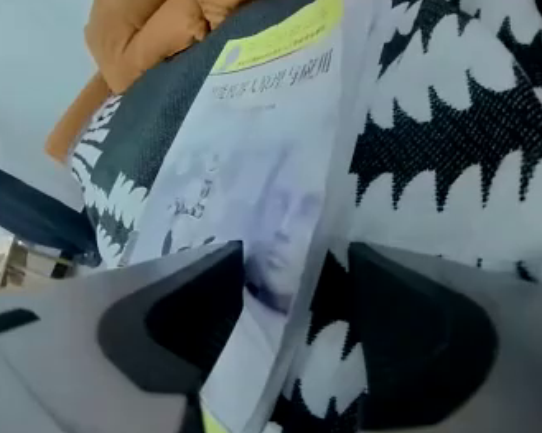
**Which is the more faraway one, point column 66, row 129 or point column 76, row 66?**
point column 76, row 66

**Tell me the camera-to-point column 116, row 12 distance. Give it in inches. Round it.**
21

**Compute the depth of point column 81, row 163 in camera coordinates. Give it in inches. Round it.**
30

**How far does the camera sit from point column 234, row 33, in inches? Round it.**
10

